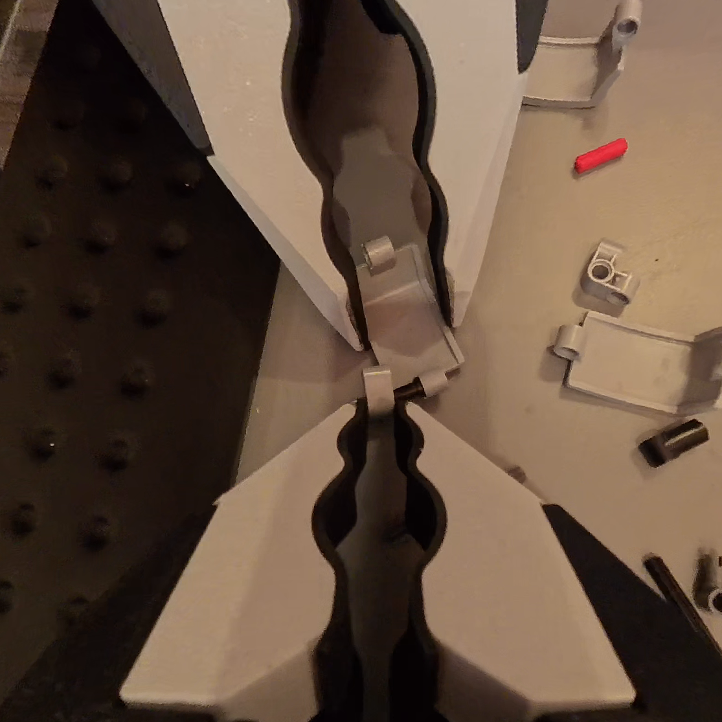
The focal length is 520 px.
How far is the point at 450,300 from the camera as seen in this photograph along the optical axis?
15.3 cm

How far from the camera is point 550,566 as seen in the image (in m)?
0.076

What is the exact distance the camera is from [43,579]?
0.136 m

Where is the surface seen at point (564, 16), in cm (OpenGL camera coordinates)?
(7.0, 11.3, -20.1)

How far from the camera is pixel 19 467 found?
0.491 feet

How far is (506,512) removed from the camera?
0.290 ft

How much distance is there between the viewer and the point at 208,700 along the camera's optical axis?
0.057 m

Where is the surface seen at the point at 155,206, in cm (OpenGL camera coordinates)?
(-6.3, 4.4, -17.4)

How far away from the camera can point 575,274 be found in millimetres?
166

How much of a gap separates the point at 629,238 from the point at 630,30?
0.059m

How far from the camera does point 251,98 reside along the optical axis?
124 mm

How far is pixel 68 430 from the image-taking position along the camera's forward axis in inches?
5.96

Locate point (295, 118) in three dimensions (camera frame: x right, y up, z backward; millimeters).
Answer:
(-14, 52, -130)

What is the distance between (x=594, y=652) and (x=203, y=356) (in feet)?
0.416
